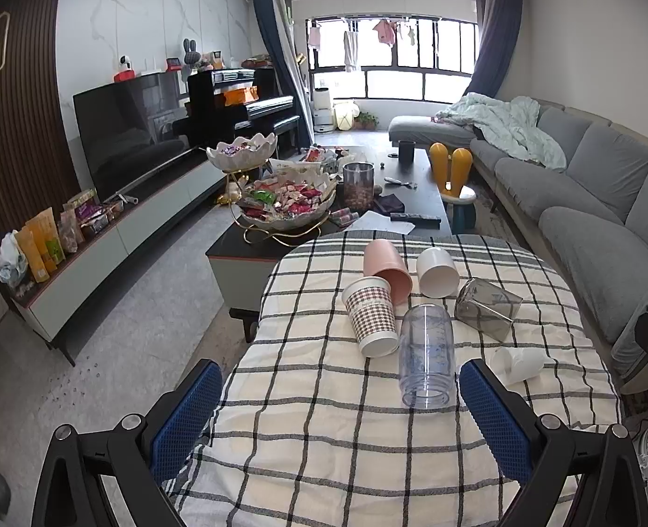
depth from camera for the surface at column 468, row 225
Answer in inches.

~59.4 in.

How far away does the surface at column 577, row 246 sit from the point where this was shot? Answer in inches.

~28.1 in.

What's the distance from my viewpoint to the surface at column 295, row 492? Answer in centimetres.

~22.8 cm.

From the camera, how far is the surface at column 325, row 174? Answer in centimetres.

~84.5 cm.

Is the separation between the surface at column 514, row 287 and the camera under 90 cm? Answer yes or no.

Yes.

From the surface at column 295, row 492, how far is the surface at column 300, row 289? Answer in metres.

~0.325 m.

